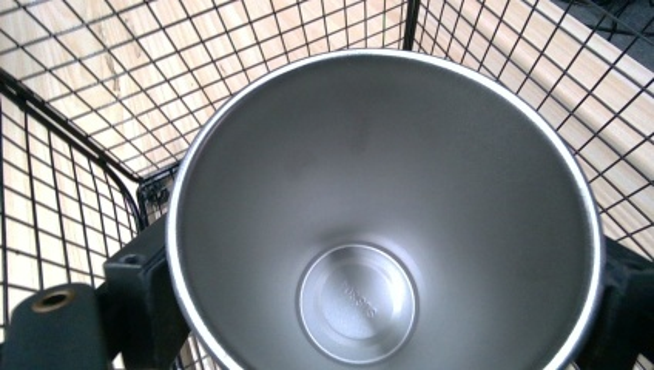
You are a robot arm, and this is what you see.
> How far away from the viewer does the surface at x=199, y=26 sit?
Estimated at 11.3 inches.
> quick check: the surface at x=179, y=107 or the surface at x=142, y=188 closer to cam?
The surface at x=142, y=188 is the nearer one.
> How far is the surface at x=50, y=80 from where the picture was taken?
Approximately 10.8 inches.
> For this image, determine the depth of the surface at x=130, y=319.
Somewhere near 2.4 inches.
> How far would I have to move to get from the surface at x=199, y=26 to the surface at x=130, y=319 in a straight line?
Around 11.3 inches.
> What's the camera's distance to the surface at x=99, y=26?
Depth: 11.8 inches.
> What distance is the surface at x=56, y=48 from the camera at?
11.5 inches or so.
> Give me the direct distance from the surface at x=50, y=80 to the surface at x=179, y=107.
Just about 4.9 inches.
